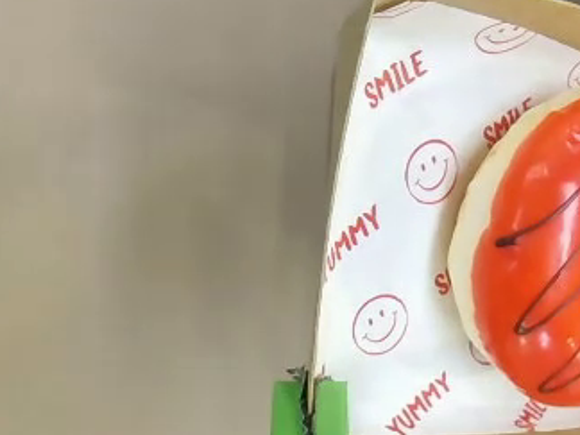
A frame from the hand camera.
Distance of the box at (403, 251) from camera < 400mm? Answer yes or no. Yes.
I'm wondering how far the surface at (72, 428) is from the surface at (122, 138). About 198mm.
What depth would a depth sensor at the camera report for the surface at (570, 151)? About 147mm.
